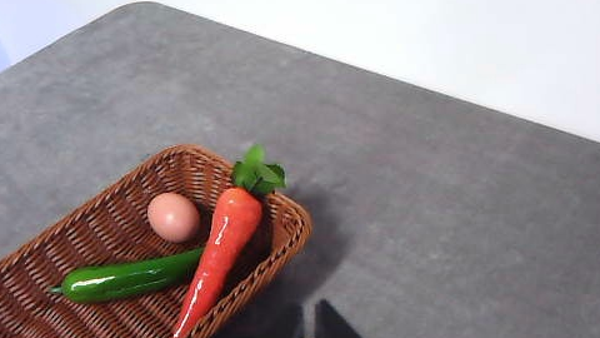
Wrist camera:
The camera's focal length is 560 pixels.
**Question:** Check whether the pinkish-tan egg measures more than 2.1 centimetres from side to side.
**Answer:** yes

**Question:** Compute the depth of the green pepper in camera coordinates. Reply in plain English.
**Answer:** The distance from the camera to the green pepper is 47.9 centimetres.

